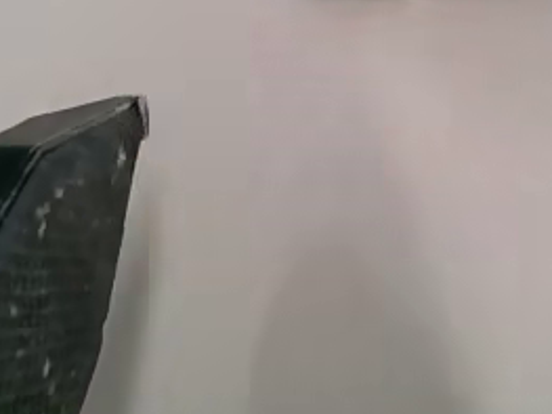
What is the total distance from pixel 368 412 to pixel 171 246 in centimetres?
3.7

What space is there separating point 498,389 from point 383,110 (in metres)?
0.046

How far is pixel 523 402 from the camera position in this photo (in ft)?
0.336

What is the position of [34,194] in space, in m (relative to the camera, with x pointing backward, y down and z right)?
(-0.073, -0.001, -0.020)

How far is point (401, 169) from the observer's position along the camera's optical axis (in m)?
0.122

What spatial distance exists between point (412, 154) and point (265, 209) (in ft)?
0.076

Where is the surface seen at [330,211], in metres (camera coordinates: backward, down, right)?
(-0.121, 0.000, 0.008)

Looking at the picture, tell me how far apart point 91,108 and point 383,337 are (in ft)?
0.154

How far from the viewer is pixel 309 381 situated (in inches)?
4.30

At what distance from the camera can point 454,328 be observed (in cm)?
10.9

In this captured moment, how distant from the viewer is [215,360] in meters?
0.113

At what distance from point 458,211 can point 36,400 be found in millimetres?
64

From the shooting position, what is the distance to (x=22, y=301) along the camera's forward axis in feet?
0.233

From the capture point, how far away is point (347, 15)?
0.140 m

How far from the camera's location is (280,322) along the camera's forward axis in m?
0.114

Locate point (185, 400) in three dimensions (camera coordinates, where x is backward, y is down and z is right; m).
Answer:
(-0.111, 0.024, -0.011)

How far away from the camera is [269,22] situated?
0.143 meters

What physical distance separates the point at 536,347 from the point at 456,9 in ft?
0.195
